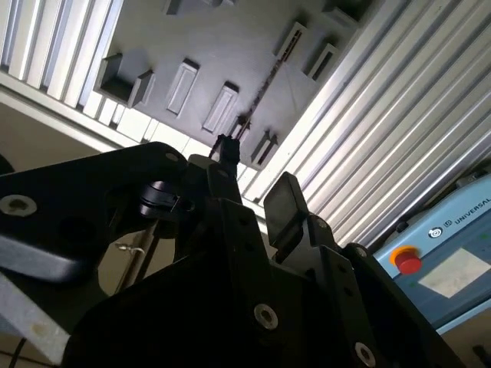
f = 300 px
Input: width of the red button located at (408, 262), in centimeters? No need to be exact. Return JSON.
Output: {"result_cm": 3}
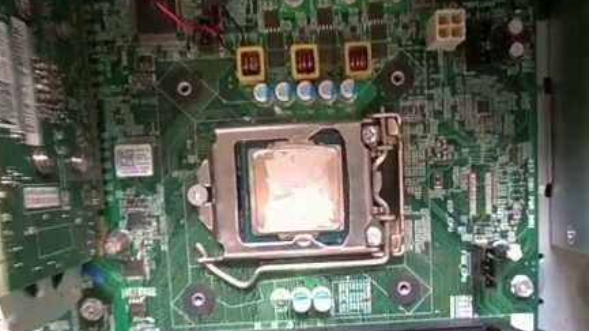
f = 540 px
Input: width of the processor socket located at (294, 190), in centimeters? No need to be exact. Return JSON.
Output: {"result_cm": 5}
